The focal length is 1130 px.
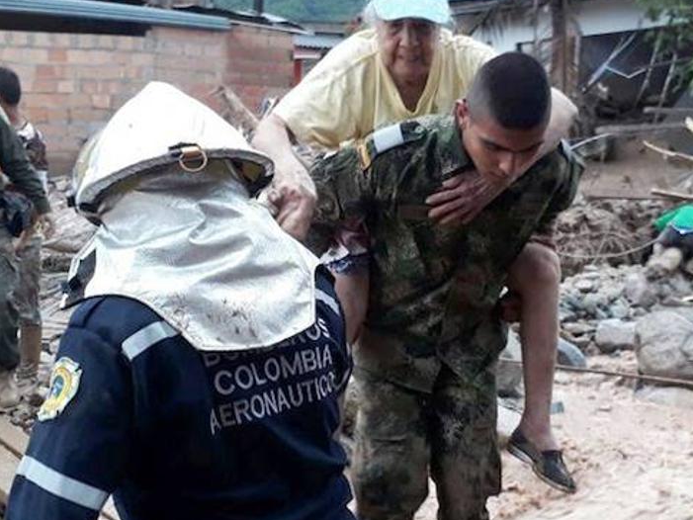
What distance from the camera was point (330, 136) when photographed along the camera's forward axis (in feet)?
10.00

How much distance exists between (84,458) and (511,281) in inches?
61.3

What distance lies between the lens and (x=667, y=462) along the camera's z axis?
6952 mm

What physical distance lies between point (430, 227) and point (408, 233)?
0.20 ft

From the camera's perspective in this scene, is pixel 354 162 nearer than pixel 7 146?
Yes

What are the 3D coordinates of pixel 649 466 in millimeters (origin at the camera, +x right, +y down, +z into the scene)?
(1894, 1291, 6912)

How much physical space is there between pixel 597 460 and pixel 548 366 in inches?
166

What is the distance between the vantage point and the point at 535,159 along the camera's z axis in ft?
8.86

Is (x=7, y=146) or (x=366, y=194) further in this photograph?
(x=7, y=146)

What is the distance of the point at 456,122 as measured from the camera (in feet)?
8.90

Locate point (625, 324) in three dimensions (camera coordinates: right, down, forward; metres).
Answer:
(2.47, 0.57, 9.86)

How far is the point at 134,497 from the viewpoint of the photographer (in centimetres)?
190

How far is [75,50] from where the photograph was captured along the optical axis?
14592 millimetres

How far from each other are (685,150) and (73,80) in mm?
8684

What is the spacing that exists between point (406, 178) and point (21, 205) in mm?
4104

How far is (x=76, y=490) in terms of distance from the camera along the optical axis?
1.72 meters

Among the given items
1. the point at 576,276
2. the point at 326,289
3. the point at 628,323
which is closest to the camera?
the point at 326,289

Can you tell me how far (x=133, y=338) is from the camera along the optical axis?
177 cm

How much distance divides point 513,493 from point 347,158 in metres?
4.24

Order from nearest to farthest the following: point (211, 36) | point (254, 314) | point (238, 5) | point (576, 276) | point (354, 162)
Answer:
point (254, 314), point (354, 162), point (576, 276), point (211, 36), point (238, 5)

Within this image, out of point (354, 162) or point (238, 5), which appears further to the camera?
point (238, 5)

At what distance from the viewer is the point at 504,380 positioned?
7.69m

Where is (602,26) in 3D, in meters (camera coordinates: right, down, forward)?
(4.38, -4.00, 19.28)
